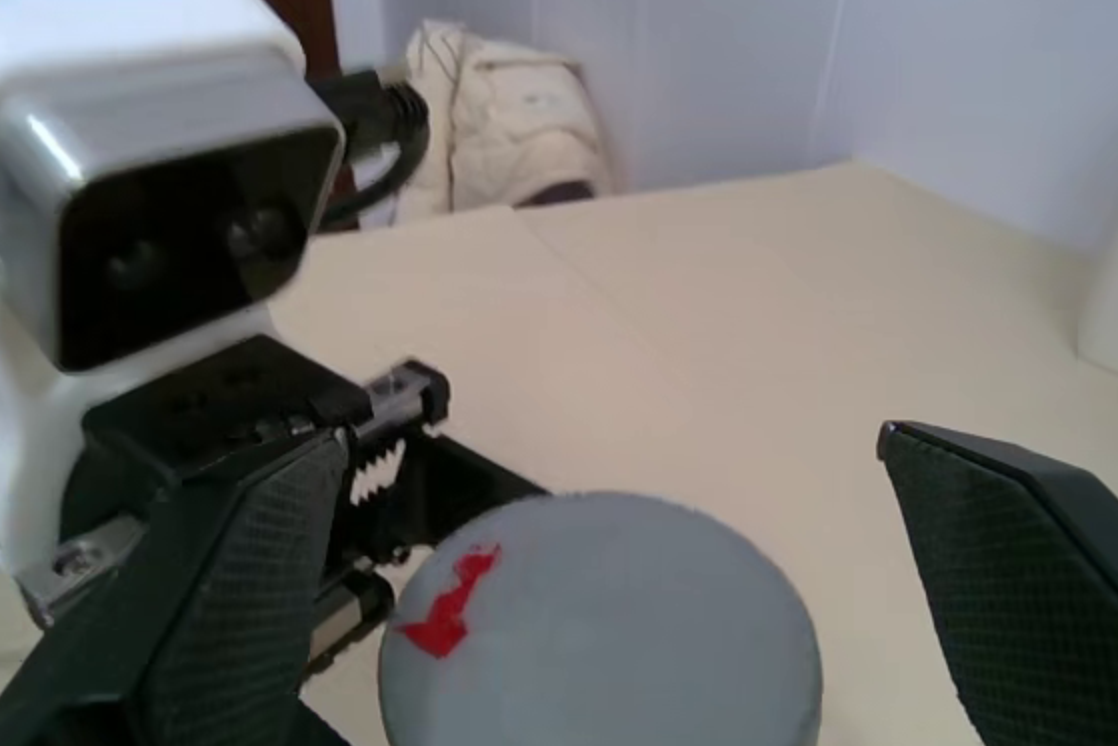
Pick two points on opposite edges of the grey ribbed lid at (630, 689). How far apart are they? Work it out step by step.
Real size ≈ 5.1 cm
Edges: (381, 689), (821, 689)
Size in the image = 821 − 381 = 440 px
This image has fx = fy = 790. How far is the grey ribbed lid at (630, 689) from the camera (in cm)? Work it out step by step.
Depth = focal length × real size ÷ size in the image = 790 × 5.1 ÷ 440 = 9.2 cm
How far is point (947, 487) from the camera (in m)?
0.086
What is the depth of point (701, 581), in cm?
10.0
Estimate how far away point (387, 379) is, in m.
0.156
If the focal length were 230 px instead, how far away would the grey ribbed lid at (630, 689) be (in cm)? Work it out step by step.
Depth = focal length × real size ÷ size in the image = 230 × 5.1 ÷ 440 = 2.7 cm
